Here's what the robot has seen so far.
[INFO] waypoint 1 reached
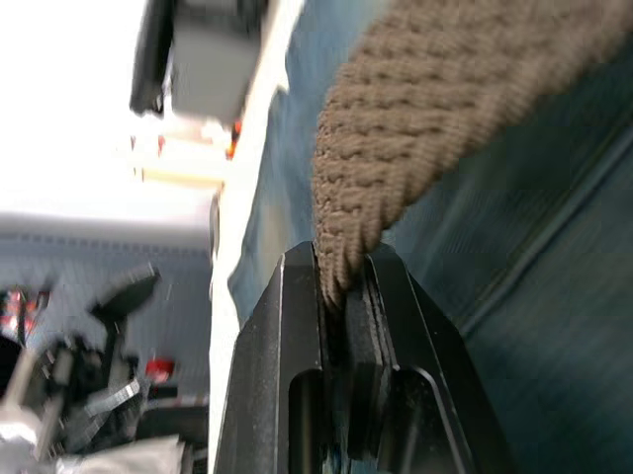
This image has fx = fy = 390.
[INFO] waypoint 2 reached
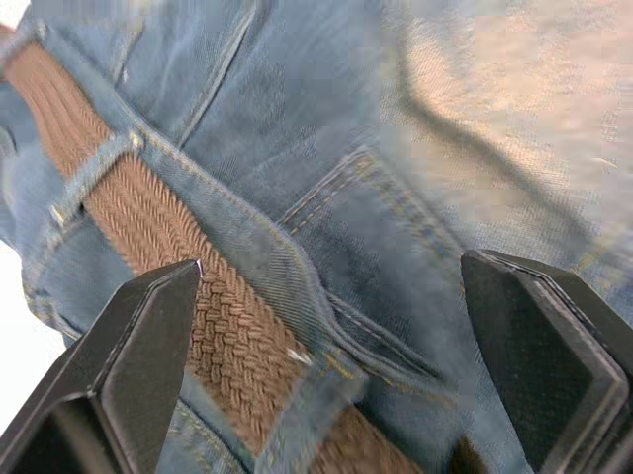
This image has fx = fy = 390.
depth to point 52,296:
15.2 cm
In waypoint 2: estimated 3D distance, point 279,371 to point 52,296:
10.9 cm
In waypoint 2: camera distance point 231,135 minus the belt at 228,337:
4.7 cm
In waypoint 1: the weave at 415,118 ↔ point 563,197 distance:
4.7 cm
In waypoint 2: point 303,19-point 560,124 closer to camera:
Point 560,124
